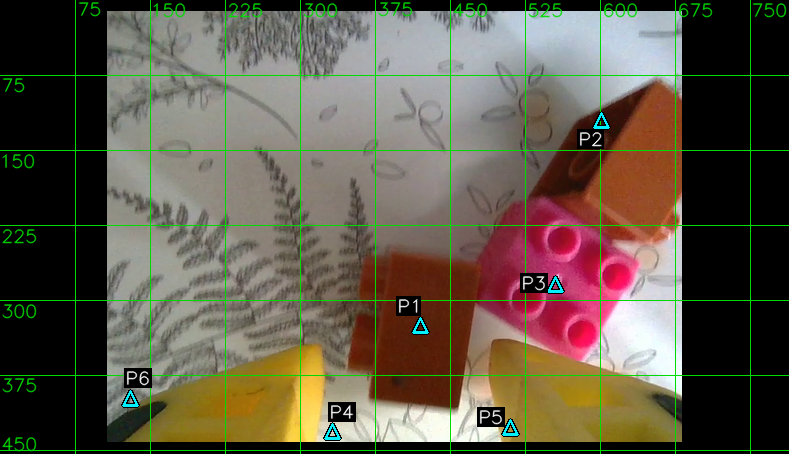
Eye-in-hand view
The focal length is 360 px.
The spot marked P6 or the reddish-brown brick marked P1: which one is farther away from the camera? the spot marked P6
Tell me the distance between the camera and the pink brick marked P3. around 8.8 cm
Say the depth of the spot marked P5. around 7.8 cm
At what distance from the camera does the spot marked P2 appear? around 9.4 cm
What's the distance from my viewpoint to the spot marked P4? around 10.5 cm
